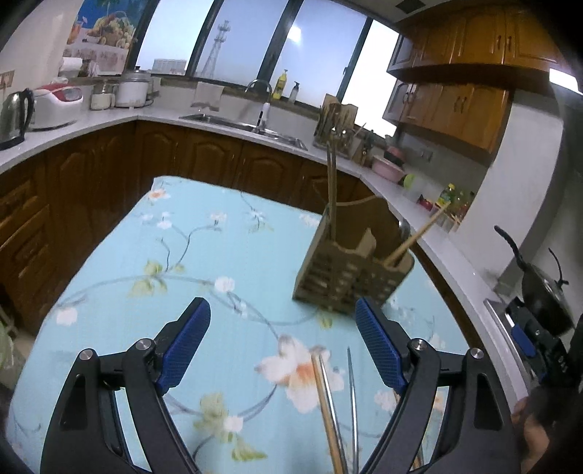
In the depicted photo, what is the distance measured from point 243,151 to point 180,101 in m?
0.882

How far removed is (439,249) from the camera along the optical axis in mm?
645

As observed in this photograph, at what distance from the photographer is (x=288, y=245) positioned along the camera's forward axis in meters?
0.460

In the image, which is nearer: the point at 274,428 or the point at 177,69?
the point at 274,428

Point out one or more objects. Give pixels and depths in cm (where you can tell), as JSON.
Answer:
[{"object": "black pan", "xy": [543, 295]}, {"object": "wooden utensil holder", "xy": [351, 269], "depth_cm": 29.8}, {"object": "knife rack", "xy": [336, 123], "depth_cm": 140.7}, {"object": "rice cooker", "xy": [54, 104]}, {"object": "blue floral tablecloth", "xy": [204, 255], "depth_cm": 35.5}, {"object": "sink", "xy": [247, 127]}]

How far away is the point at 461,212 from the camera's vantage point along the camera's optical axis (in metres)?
0.933

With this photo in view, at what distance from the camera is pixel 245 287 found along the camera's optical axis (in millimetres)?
331

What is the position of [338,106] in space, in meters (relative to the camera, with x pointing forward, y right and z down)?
(1.346, 0.407, -0.932)

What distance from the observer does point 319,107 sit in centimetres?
163.6

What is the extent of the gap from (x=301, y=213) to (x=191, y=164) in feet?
2.984

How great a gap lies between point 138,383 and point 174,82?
200.5 cm

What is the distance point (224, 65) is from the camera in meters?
1.421

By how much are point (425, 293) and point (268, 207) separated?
0.468 metres

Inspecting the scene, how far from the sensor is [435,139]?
1.145m

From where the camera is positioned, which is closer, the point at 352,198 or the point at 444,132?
the point at 444,132

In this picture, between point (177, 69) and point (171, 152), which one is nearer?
point (171, 152)

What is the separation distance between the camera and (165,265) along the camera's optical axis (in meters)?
0.306

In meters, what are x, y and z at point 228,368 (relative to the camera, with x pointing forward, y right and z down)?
(0.218, -0.058, 0.143)
